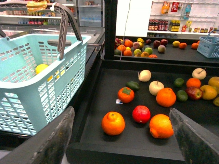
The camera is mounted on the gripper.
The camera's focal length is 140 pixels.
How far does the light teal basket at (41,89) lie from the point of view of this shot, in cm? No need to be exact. 28 centimetres
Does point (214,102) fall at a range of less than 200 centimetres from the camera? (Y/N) Y
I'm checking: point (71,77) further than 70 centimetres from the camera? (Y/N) N
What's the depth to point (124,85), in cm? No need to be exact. 85 centimetres
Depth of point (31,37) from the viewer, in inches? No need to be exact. 22 inches
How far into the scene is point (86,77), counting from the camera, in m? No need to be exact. 0.63 metres
